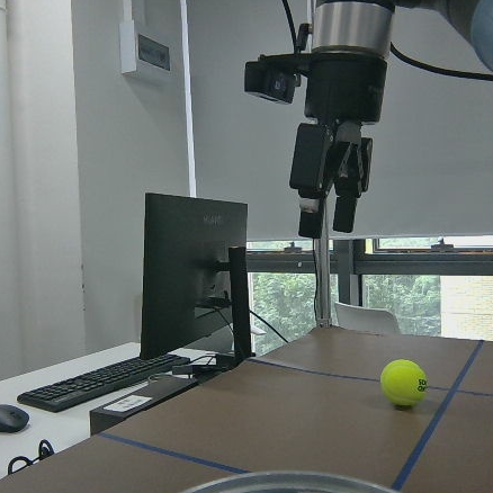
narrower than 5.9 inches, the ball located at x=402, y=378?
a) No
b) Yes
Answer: b
